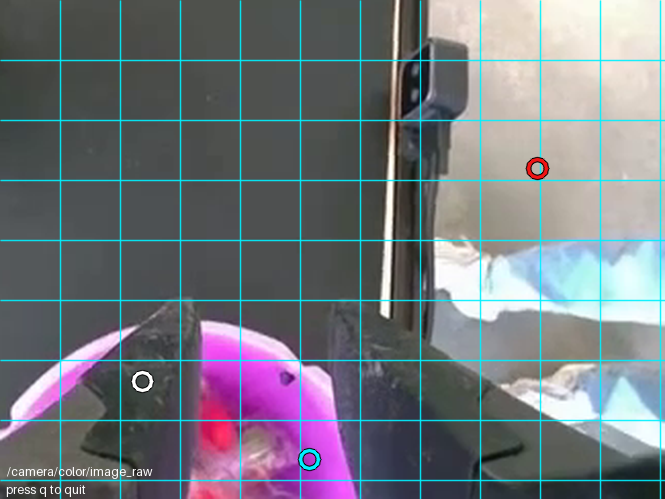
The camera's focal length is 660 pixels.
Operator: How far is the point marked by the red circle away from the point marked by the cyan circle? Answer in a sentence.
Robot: The point marked by the red circle and the point marked by the cyan circle are 1252 mm apart.
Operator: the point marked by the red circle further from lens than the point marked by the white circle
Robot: yes
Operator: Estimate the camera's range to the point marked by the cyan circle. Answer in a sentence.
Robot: From the look of it, the point marked by the cyan circle is 359 mm from the camera.
